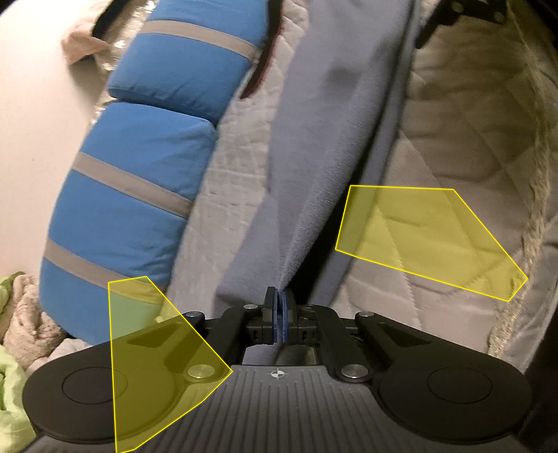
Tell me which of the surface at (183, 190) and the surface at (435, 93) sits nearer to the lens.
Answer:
the surface at (435, 93)
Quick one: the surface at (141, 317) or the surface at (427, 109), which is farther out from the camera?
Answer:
the surface at (141, 317)
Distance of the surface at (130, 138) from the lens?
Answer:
46.1 cm
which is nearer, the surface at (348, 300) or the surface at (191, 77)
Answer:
the surface at (348, 300)
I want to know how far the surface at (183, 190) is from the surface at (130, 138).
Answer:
16.7 cm
